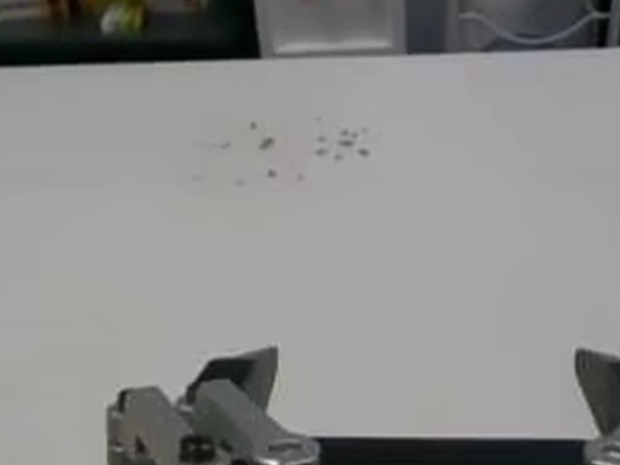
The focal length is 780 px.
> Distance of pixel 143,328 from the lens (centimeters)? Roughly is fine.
39 cm
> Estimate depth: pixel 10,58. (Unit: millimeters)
1860 mm
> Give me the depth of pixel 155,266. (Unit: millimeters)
435 mm
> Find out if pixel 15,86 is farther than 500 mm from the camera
Yes
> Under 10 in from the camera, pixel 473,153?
No
